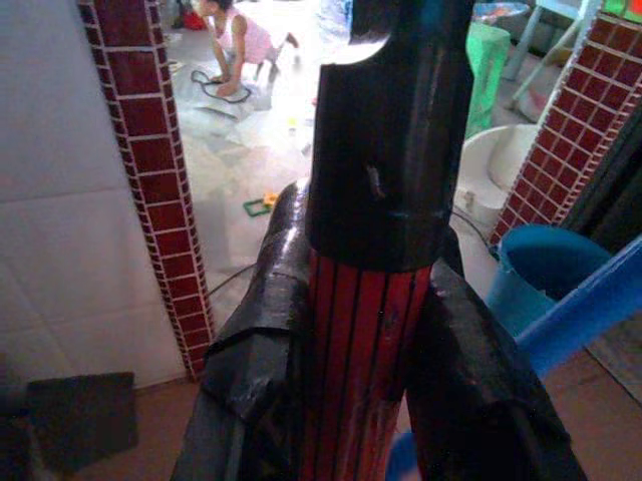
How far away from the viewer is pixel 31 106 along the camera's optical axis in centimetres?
41.9

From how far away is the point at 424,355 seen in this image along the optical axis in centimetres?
6.6

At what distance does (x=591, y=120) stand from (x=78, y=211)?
3.254 feet

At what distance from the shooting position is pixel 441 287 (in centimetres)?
7.0

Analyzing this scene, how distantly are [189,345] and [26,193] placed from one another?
38.9 centimetres

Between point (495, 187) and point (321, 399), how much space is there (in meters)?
1.45

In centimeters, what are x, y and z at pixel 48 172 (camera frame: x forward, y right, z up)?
(47.0, -32.1, 7.7)

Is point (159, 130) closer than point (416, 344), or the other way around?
point (416, 344)

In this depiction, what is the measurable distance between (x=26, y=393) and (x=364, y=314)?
2.793ft

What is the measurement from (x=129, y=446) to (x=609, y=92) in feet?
3.83

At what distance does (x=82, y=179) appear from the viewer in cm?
48.8

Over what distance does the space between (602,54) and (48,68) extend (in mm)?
980

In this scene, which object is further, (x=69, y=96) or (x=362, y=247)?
(x=69, y=96)

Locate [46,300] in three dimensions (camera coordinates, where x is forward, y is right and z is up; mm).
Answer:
(591, -406, -88)

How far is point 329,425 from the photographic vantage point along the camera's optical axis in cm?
7.5

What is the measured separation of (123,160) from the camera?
485mm

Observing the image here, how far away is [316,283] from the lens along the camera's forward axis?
0.07 m

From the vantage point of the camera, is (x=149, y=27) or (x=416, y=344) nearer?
(x=416, y=344)

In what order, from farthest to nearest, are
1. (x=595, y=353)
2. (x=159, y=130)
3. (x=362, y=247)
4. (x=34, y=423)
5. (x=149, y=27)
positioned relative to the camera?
(x=595, y=353)
(x=34, y=423)
(x=159, y=130)
(x=149, y=27)
(x=362, y=247)

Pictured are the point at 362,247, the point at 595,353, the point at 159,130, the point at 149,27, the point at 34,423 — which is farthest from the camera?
the point at 595,353

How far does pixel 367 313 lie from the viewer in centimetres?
6.3

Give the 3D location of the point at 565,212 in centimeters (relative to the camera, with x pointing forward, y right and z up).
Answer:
(98.8, 58.2, 6.5)

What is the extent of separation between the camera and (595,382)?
92.2cm
